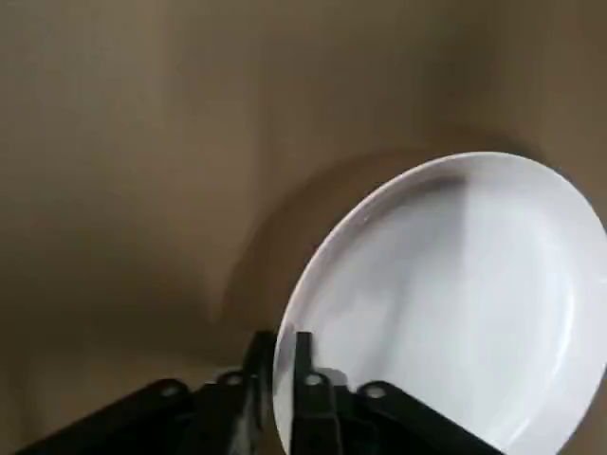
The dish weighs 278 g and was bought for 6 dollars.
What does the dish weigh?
The dish weighs 278 g.

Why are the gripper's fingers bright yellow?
The gripper's fingers are actually black, not yellow.

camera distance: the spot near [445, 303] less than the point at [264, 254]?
No

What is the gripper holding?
The gripper has the rim of a white plate between its fingers.

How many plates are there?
There is one plate.

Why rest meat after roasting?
Resting lets the juices settle back through the meat, so less is lost when it is cut.

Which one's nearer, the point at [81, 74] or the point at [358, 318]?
The point at [81, 74] is nearer the lens.

